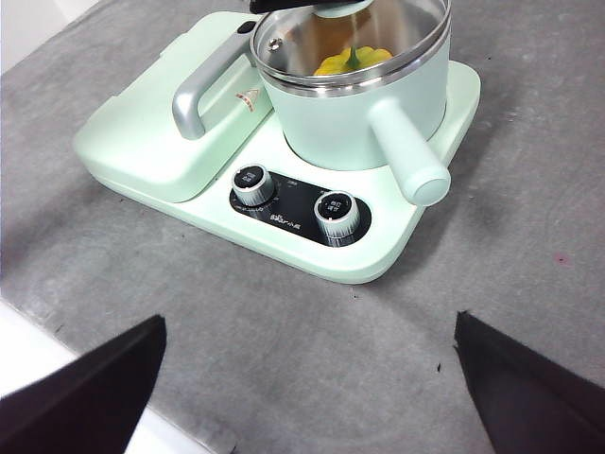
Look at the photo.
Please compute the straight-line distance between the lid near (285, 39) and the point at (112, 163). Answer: 7.6 in
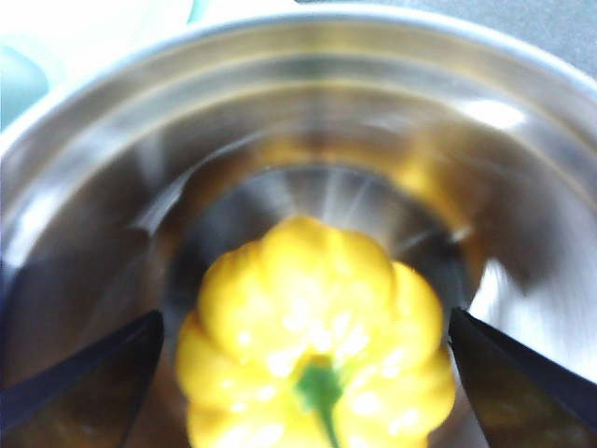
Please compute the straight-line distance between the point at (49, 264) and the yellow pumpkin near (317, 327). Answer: 3.0 in
